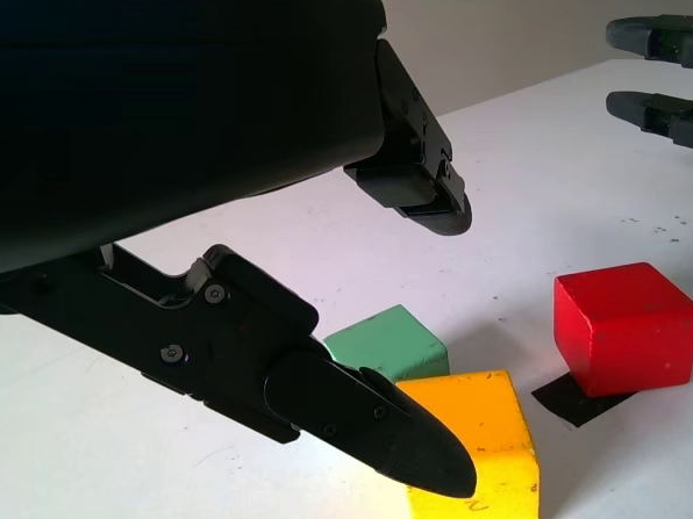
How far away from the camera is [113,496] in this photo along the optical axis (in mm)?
247

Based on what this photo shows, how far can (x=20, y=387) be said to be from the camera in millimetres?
352

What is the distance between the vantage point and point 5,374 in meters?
0.37

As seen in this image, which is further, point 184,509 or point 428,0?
point 428,0

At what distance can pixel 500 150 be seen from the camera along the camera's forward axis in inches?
21.44

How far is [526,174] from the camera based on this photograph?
478 millimetres

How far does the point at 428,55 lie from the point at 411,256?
1.396 feet

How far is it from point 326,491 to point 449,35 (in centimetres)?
65.8

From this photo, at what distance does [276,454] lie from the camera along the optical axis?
0.809ft

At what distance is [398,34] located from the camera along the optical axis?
2.128 ft

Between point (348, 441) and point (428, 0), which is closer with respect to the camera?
point (348, 441)

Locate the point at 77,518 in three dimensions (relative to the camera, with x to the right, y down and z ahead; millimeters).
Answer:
(-142, 137, 241)

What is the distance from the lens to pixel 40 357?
37.9cm

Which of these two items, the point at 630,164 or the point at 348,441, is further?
the point at 630,164

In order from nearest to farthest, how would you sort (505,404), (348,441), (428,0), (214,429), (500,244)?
1. (348,441)
2. (505,404)
3. (214,429)
4. (500,244)
5. (428,0)

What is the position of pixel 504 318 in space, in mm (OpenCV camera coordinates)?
(103, 39, 300)

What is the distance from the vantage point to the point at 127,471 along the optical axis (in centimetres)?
26.0

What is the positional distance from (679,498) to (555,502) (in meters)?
0.05

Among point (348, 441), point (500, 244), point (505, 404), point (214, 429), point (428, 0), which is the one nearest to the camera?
point (348, 441)

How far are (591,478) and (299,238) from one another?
1.025ft

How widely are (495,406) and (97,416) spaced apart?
0.26 metres

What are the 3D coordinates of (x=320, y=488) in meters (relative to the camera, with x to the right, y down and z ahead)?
(-0.013, 0.112, 0.224)

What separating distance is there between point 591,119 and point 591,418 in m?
0.48
